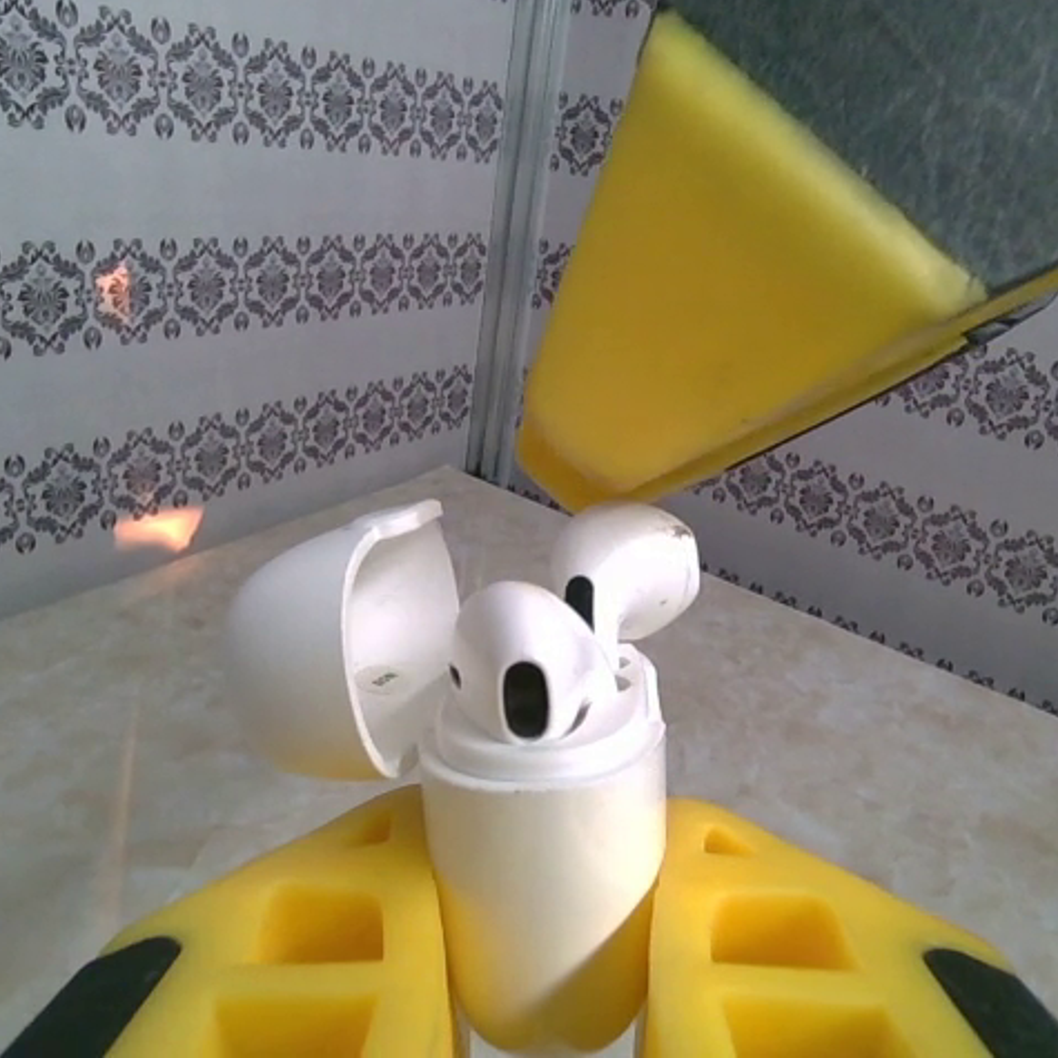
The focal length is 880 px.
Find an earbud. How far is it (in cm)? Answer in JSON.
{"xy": [531, 669], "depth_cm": 6.9}
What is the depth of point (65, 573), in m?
0.62
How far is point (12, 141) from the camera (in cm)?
50.2
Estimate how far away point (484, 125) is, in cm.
81.3
